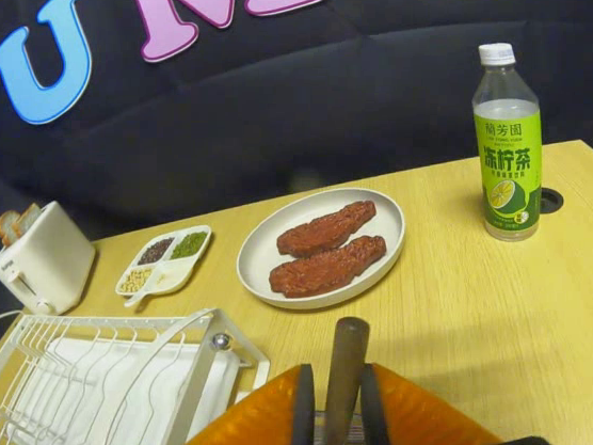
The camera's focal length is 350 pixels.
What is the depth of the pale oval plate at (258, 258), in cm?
40.8
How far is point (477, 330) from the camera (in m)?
0.257
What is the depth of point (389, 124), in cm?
57.7
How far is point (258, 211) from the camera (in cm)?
55.7
